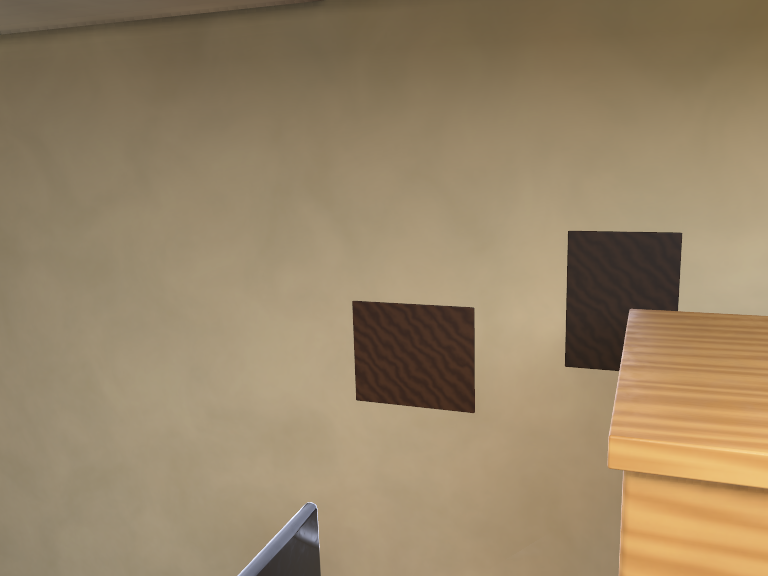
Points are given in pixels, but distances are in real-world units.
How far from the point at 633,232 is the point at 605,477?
71.1 centimetres

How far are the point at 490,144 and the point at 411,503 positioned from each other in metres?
1.155

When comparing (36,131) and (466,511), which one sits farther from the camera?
(36,131)

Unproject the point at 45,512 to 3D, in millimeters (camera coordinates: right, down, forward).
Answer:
(-1380, 915, 2915)

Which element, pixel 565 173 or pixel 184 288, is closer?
pixel 565 173

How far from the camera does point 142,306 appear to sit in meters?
2.522

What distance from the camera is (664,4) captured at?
175.9 cm

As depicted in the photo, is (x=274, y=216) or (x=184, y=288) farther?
(x=184, y=288)

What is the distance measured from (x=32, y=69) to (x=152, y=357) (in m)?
1.082

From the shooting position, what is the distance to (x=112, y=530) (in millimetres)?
2801

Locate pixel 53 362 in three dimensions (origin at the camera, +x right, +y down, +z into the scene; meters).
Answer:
(-1.261, 0.284, 2.729)

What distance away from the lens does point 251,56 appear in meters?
2.178

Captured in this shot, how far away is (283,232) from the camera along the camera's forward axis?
2.263 meters

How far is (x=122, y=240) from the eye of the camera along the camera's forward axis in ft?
8.182

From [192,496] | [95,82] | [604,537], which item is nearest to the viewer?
[604,537]

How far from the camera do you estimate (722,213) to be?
180.8 centimetres

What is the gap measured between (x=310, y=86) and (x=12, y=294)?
1481 millimetres

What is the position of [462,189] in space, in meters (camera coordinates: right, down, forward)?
(0.223, -0.280, 2.031)

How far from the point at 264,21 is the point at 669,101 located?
3.856 feet

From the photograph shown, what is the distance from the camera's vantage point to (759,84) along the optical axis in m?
1.722

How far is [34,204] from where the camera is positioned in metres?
2.602

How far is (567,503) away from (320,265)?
103.2 centimetres

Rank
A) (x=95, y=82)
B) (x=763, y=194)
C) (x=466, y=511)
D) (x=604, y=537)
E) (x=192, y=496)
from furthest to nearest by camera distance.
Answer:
(x=192, y=496) → (x=95, y=82) → (x=466, y=511) → (x=604, y=537) → (x=763, y=194)
